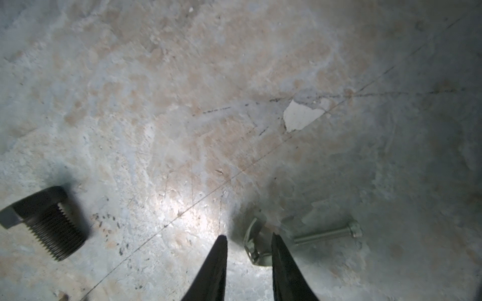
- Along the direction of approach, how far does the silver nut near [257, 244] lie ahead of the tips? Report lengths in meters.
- Approximately 0.006 m.
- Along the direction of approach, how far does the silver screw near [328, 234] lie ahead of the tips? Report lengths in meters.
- Approximately 0.006 m.
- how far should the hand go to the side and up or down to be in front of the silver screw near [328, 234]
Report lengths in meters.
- 0.049 m to the right, 0.002 m up.
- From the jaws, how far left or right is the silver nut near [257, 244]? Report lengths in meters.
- 0.008 m to the right.
